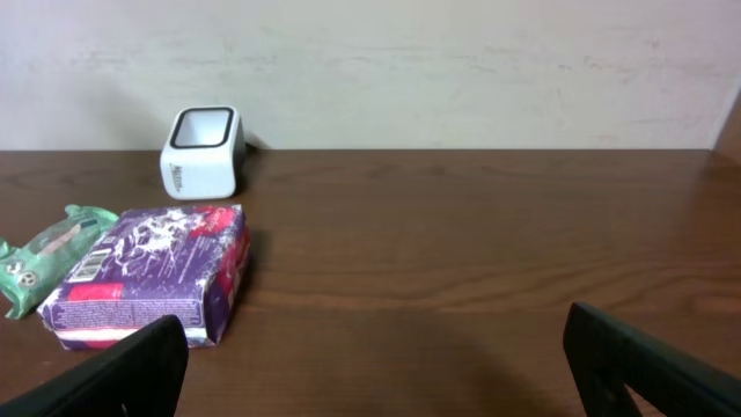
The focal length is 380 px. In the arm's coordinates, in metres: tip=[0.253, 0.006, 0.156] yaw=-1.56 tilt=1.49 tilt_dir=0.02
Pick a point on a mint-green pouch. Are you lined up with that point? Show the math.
Mint-green pouch: at (37, 264)
Where the gripper would land, going straight down: below the image
Offset right in the image ≈ -0.285 m
Offset up in the image ≈ 0.184 m
Image right, in the arm's axes = (cos(yaw), sin(yaw)) = (cos(-1.56), sin(-1.56)) = (0.011, -1.000)
Image up, in the arm's axes = (-sin(yaw), cos(yaw)) = (1.000, 0.011)
Move = offset right × image right + offset up × image up = -0.285 × (0.011, -1.000) + 0.184 × (1.000, 0.011) = (0.181, 0.287) m
Goal = tip + move = (0.253, 0.006) + (0.181, 0.287) = (0.434, 0.293) m
Length of the move = √(0.181² + 0.287²) = 0.339 m
Lined up (within 0.02 m)? 0.339 ≥ 0.02, so no
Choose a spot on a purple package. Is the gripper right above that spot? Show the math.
Purple package: at (160, 268)
Where the gripper would land, going straight down: below the image
Offset right in the image ≈ -0.158 m
Offset up in the image ≈ 0.155 m
Image right, in the arm's axes = (cos(yaw), sin(yaw)) = (cos(-1.56), sin(-1.56)) = (0.011, -1.000)
Image up, in the arm's axes = (-sin(yaw), cos(yaw)) = (1.000, 0.011)
Move = offset right × image right + offset up × image up = -0.158 × (0.011, -1.000) + 0.155 × (1.000, 0.011) = (0.153, 0.160) m
Goal = tip + move = (0.253, 0.006) + (0.153, 0.160) = (0.406, 0.166) m
Length of the move = √(0.153² + 0.160²) = 0.221 m
Lined up (within 0.02 m)? 0.221 ≥ 0.02, so no
